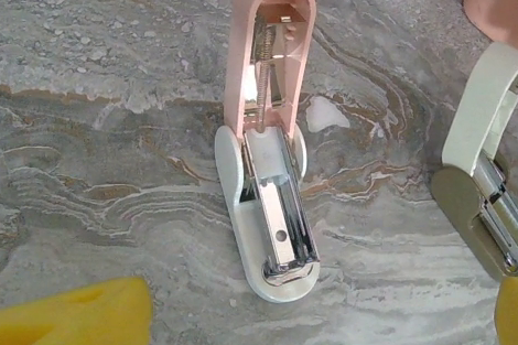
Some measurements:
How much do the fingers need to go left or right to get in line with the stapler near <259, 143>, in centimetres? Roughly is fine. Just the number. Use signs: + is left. 2
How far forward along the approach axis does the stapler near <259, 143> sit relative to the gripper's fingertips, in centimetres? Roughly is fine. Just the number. 7
